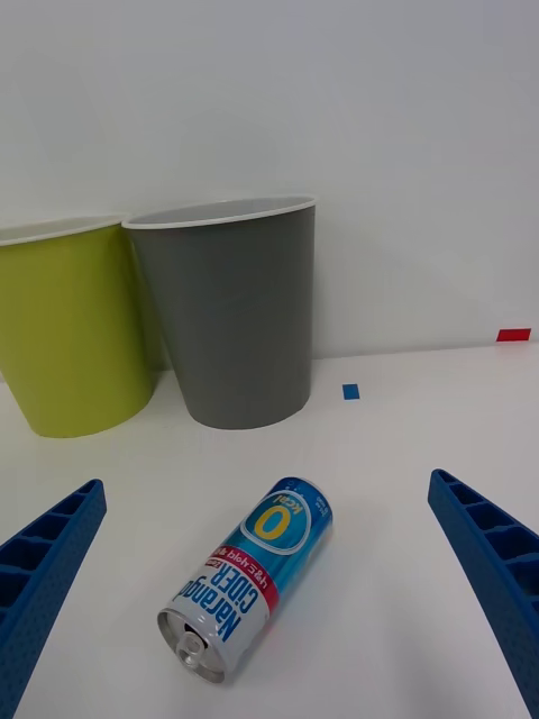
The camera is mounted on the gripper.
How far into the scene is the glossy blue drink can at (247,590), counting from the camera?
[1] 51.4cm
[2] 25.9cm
2
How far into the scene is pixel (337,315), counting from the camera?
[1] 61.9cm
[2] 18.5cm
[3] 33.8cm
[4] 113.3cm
1
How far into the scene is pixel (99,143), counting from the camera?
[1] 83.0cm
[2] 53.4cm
2
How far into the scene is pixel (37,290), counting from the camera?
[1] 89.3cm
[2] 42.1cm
2
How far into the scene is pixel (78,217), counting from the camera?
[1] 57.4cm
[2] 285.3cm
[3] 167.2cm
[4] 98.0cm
1
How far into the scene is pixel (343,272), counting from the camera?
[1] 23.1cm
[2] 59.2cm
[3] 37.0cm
2
